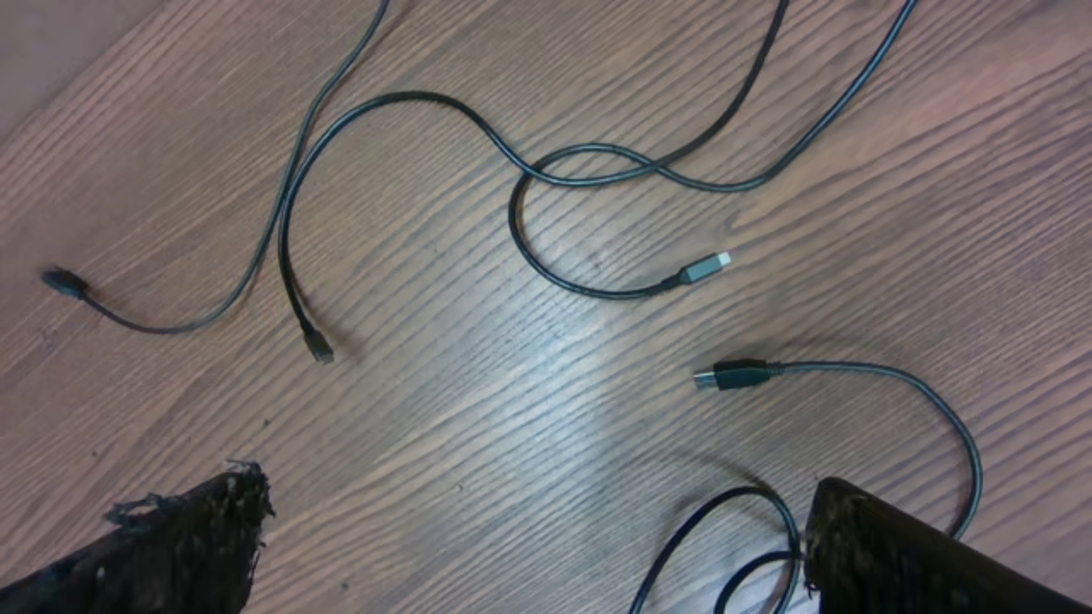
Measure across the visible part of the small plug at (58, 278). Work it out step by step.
Actual size ≈ 3.6 cm
Edges: (43, 271), (86, 293)
Apparent size = √((86 − 43)² + (293 − 271)²) = 48 px
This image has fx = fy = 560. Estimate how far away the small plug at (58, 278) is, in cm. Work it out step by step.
Depth = focal length × actual size / apparent size = 560 × 3.6 / 48 = 42.0 cm
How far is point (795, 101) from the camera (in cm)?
32.5
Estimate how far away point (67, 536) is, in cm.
40.0
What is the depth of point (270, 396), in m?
0.376
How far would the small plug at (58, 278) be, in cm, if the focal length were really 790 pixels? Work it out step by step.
Depth = focal length × actual size / apparent size = 790 × 3.6 / 48 = 59.2 cm
